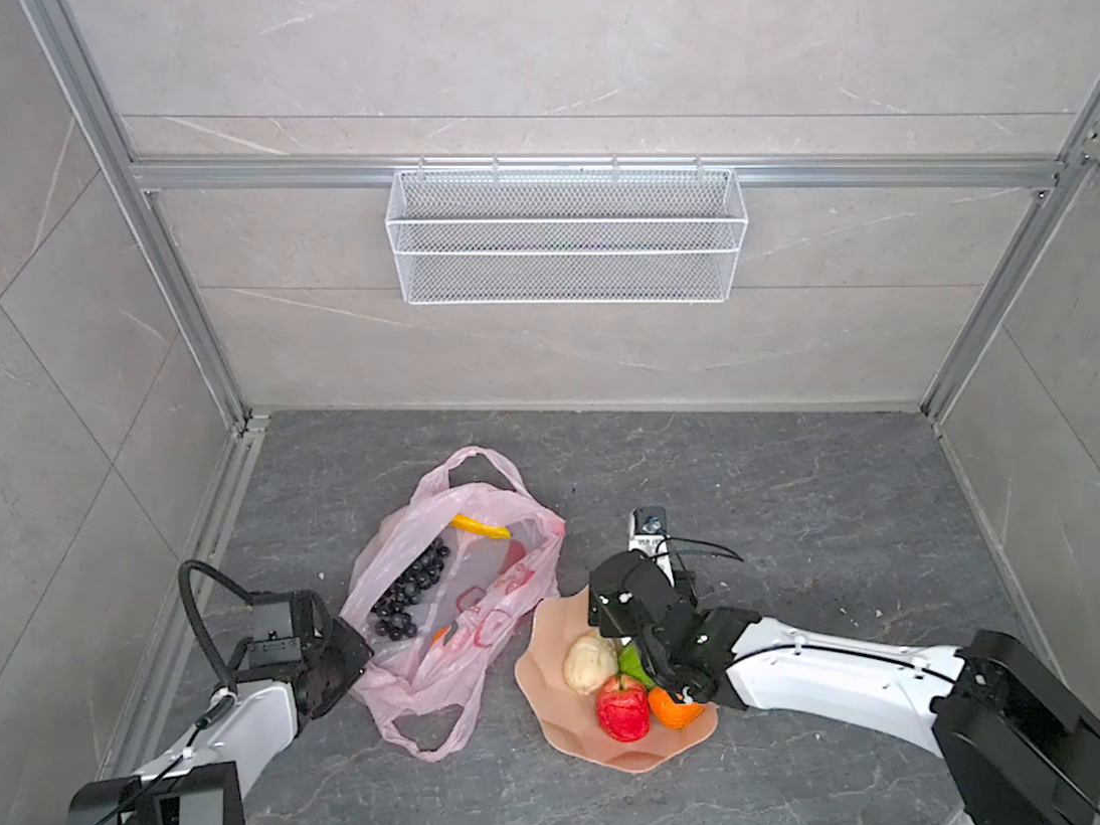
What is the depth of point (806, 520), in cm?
109.1
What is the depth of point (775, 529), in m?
1.08
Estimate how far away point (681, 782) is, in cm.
85.2
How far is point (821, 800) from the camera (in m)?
0.84
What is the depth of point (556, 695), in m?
0.90
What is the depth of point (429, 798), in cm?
84.0
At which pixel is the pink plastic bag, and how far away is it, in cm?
(453, 569), 103.6 cm
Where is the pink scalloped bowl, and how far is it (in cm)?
(568, 716), 87.4 cm
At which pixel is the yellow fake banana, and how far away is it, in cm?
(503, 531), 104.8 cm
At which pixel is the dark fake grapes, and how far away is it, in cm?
(394, 612), 96.1 cm
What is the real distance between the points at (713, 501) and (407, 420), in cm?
51.6
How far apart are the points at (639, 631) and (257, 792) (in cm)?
50.7
